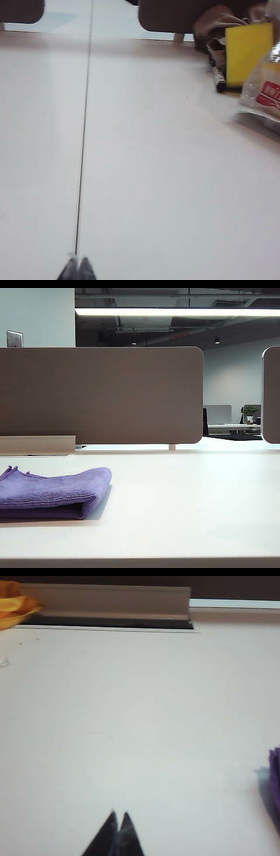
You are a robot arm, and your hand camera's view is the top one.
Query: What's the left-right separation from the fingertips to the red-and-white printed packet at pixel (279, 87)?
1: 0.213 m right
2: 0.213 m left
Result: 1
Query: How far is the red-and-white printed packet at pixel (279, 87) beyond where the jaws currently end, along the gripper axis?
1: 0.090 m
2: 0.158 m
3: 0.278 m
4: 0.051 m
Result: 3
